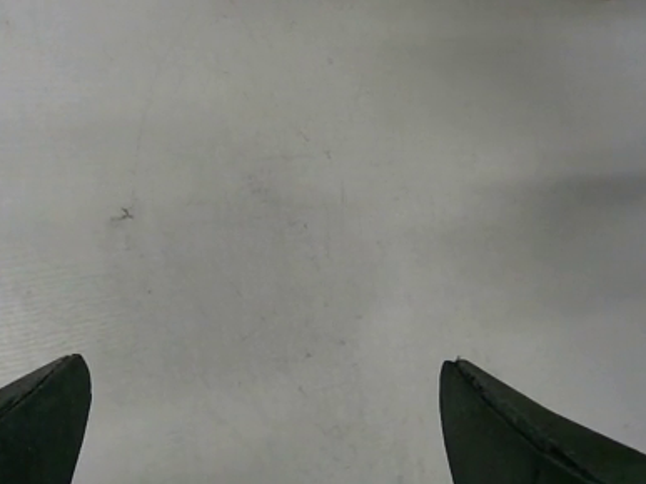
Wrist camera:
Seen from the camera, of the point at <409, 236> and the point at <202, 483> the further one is the point at <409, 236>.
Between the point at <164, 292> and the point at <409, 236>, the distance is 16.9 centimetres.
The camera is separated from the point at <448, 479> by 40.2 centimetres.
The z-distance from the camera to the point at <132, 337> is 34.4 centimetres.
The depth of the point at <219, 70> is 41.2 centimetres.
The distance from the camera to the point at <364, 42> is 46.7 centimetres.
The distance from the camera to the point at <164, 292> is 35.8 centimetres.
